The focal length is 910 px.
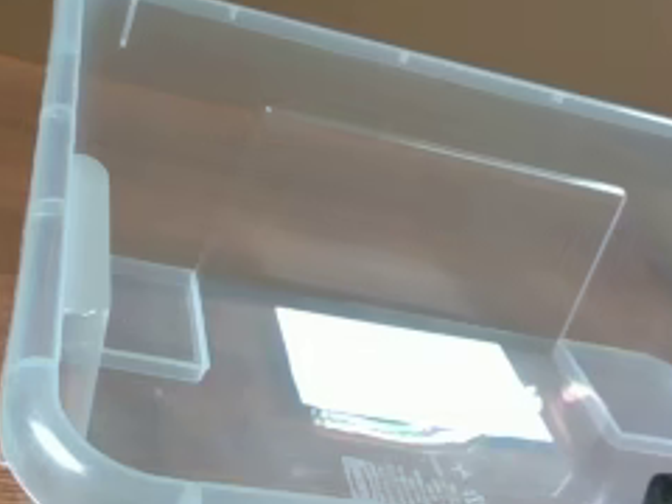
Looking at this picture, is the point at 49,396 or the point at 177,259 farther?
the point at 177,259

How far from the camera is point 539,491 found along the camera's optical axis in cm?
39.9

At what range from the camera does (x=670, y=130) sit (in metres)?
0.456

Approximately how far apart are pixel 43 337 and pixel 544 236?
347 mm

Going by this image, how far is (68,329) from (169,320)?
224 mm

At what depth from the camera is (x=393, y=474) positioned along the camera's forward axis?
37.3 cm

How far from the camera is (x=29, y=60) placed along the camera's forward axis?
0.574 m

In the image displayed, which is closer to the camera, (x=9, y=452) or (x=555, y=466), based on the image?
(x=9, y=452)

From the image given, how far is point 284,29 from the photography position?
38.3 cm

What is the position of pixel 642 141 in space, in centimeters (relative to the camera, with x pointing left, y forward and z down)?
(-14.3, 45.3, -5.3)

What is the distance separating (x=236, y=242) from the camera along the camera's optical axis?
43.3 cm

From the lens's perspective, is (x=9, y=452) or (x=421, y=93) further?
(x=421, y=93)

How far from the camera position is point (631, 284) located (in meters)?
0.504

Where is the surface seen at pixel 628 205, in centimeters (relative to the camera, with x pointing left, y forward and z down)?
(-14.2, 47.4, -2.4)

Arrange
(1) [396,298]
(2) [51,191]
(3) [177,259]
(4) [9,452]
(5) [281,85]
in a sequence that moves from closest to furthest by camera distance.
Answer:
(4) [9,452] < (2) [51,191] < (5) [281,85] < (3) [177,259] < (1) [396,298]

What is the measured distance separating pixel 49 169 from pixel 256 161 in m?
0.202

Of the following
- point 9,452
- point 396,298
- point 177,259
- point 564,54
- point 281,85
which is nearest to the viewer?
point 9,452

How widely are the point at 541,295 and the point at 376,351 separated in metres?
0.108

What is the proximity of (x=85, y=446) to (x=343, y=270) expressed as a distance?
30.7cm

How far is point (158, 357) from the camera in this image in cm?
37.6

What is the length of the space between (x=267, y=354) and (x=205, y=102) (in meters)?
0.114

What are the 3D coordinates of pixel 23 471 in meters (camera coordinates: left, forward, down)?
(0.052, 0.148, 0.037)

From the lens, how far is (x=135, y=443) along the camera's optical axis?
334 mm
